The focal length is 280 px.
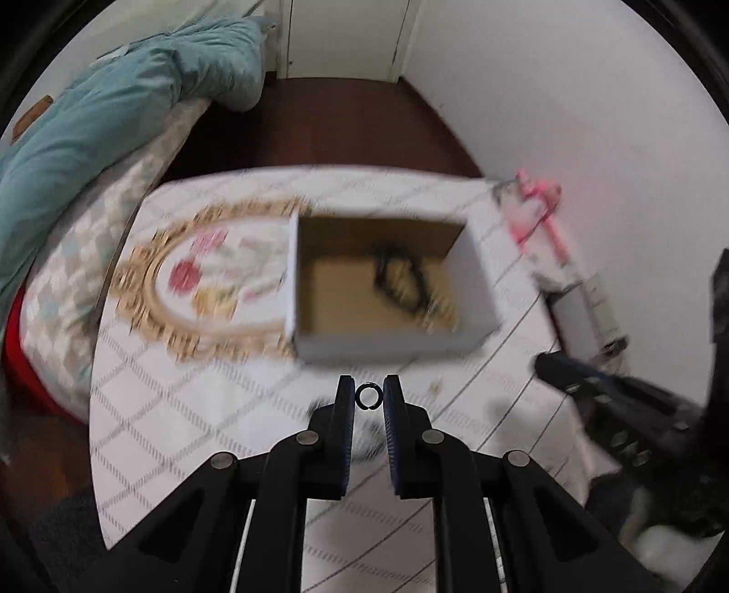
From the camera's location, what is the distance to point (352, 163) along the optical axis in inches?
41.57

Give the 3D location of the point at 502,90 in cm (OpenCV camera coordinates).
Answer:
(54.3, -87.8, 76.2)

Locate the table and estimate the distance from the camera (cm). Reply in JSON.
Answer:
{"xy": [151, 411], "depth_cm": 19.6}

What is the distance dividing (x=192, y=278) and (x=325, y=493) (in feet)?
0.925

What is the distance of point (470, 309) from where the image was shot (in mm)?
267

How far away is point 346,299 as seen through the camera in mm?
281

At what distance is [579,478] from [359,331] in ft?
1.155

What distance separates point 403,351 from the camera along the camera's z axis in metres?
0.253

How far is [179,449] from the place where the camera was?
189 millimetres

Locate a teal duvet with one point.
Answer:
[114,105]

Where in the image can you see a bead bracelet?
(406,283)

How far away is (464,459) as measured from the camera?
0.065 metres

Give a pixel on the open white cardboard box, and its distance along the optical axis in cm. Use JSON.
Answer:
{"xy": [387, 340], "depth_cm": 21.5}

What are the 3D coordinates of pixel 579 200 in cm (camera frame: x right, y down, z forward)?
(62.9, -32.3, 60.5)

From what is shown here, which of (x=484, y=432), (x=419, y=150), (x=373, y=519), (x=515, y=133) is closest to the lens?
(x=373, y=519)

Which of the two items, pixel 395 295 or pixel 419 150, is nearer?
pixel 395 295

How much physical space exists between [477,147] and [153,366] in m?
1.354

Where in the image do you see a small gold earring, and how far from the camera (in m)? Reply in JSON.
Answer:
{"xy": [435, 388], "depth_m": 0.258}

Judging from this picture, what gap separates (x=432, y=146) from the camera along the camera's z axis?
48.57 inches

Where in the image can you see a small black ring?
(368, 396)

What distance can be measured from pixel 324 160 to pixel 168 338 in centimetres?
103.5

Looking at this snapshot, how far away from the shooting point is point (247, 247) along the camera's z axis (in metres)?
0.290
